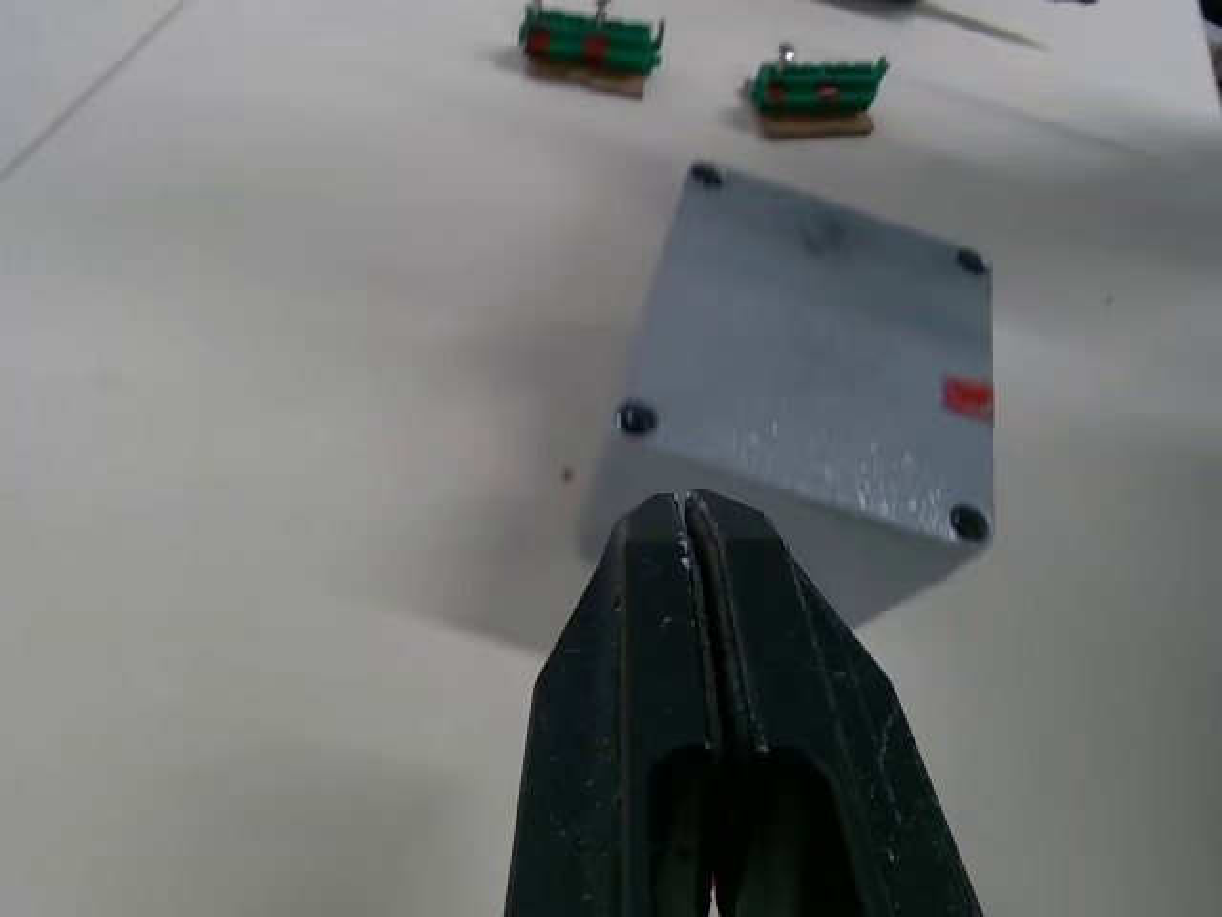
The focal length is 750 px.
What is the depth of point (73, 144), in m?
0.216
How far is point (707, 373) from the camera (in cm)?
13.6
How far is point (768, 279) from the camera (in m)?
0.151
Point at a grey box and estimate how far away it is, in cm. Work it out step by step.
Location: (812, 371)
Edges: (632, 353), (991, 464)
Size in pixels = sqrt((991 - 632)**2 + (464 - 353)**2) = 376 px
Real size ~ 7.0 cm
Distance from the camera = focal length * real size / size in pixels = 750 * 7.0 / 376 = 14.0 cm
